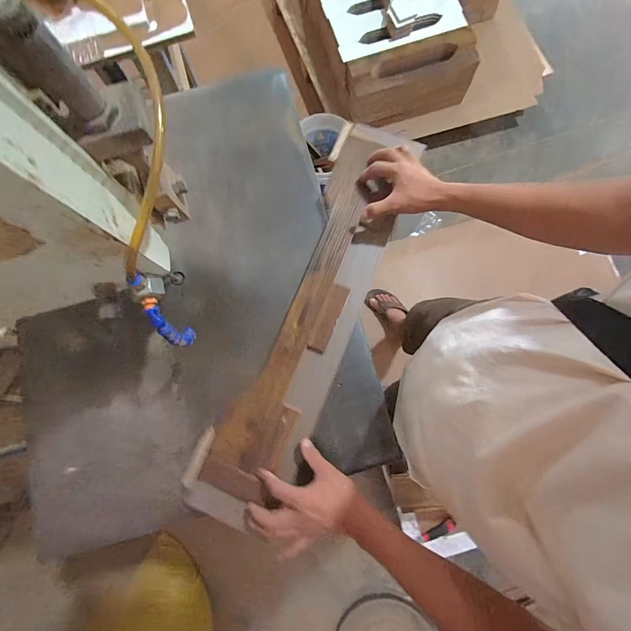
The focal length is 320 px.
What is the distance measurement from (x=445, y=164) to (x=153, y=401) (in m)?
1.730

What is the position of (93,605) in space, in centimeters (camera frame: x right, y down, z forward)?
(-74.6, 97.4, 106.9)

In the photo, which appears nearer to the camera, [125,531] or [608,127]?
[125,531]

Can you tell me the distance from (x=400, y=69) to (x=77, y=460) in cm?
168.4

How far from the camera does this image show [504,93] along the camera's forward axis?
1488 mm

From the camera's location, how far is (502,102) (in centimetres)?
150.8

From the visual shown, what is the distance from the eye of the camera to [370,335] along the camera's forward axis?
52.35 inches

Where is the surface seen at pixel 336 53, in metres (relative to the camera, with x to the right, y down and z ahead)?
(0.090, -1.139, 1.384)

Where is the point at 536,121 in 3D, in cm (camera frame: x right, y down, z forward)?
(111.5, -97.6, 160.6)

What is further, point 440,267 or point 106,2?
point 440,267

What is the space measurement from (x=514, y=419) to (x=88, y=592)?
5.030 feet

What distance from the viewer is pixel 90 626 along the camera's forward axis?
1.002 meters

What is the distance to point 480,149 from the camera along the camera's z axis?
163.1 cm

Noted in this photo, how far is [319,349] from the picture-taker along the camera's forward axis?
50.8cm

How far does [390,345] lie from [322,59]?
4.475 feet

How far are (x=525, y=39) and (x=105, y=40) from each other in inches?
67.15

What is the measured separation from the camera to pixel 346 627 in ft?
4.092

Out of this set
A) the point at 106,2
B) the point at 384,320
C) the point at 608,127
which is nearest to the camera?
the point at 106,2

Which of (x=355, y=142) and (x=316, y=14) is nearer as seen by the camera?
(x=355, y=142)

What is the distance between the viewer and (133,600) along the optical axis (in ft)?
3.622

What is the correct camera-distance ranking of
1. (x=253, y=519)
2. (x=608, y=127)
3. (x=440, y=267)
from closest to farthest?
(x=253, y=519), (x=440, y=267), (x=608, y=127)

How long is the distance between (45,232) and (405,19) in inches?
65.36

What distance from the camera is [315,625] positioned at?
1.248 metres
